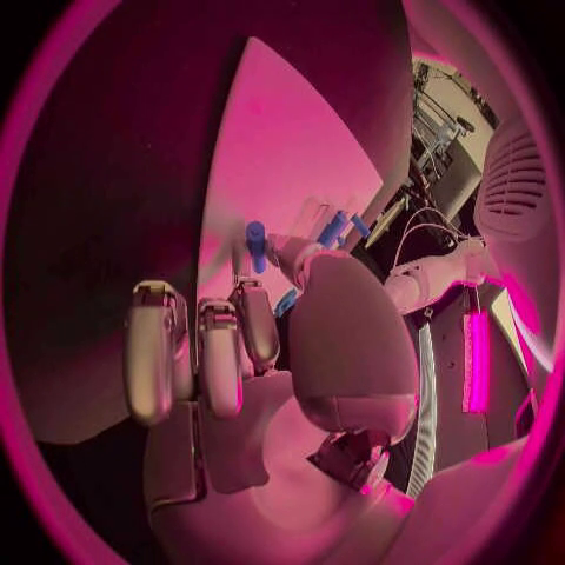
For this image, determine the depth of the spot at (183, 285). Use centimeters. Roughly 11.7 cm.
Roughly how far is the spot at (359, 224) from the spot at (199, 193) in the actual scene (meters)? Roughly 0.275 m.
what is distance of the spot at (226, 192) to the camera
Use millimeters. Roughly 86 mm from the viewpoint.
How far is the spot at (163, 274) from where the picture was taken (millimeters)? It's about 96 mm away.
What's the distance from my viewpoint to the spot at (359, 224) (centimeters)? The depth is 26.5 cm.
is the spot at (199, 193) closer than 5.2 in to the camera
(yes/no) Yes.
